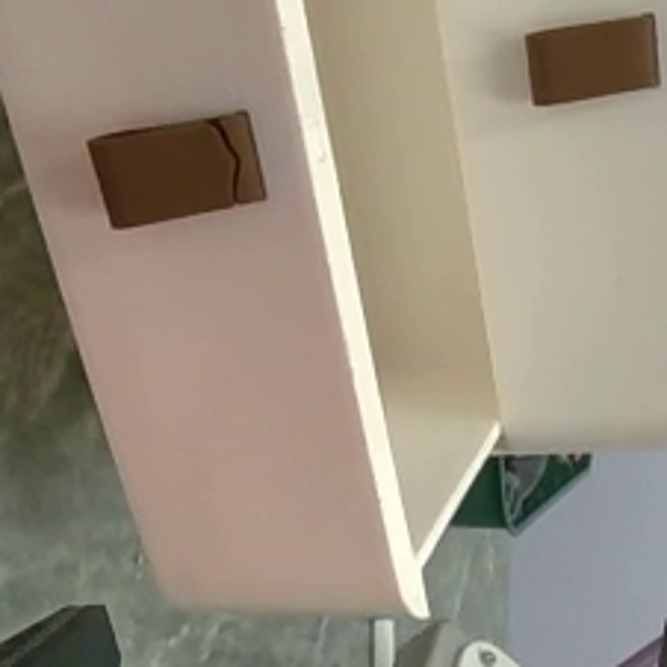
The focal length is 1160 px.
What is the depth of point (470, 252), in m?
0.373
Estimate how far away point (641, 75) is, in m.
0.330
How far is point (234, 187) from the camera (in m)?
0.261
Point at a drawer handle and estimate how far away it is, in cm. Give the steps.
Pixel: (600, 57)
Edge pixels: (530, 71), (655, 50)
Apparent size = sqrt((655 - 530)**2 + (71 - 50)**2) = 127 px
Physical size ~ 3.6 cm
Depth = focal length * physical size / apparent size = 1160 * 3.6 / 127 = 32.9 cm
